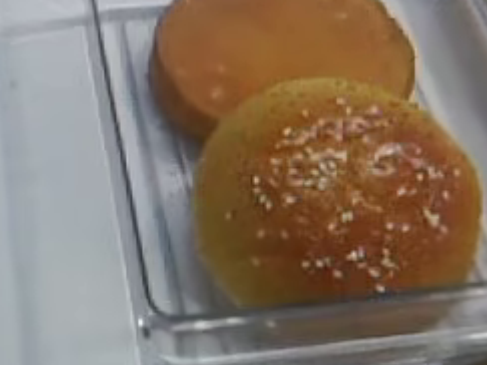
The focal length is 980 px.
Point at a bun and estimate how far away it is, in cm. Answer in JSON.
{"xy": [243, 33], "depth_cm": 35.7}
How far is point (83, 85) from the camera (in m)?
0.37
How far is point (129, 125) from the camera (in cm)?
35.6
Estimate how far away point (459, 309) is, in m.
0.26
